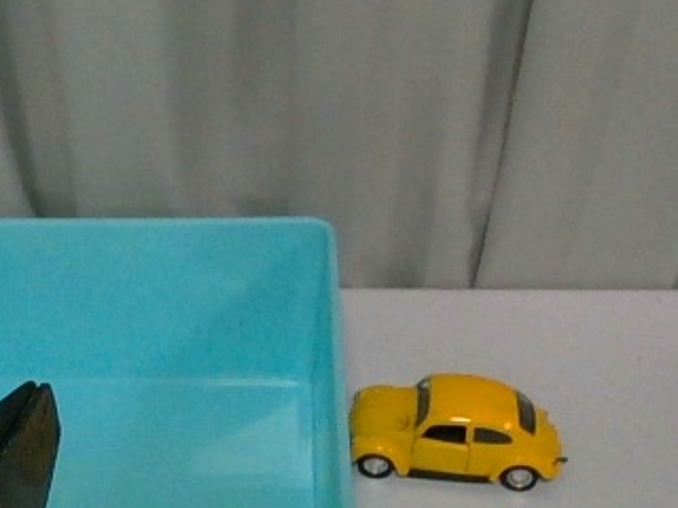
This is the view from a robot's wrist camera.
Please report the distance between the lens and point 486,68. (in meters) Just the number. 0.452
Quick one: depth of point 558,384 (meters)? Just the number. 0.490
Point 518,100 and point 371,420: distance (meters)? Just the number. 0.189
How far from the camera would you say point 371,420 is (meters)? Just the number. 0.418
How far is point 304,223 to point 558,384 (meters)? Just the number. 0.181
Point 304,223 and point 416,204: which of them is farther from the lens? point 416,204
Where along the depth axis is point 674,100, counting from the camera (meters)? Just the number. 0.469
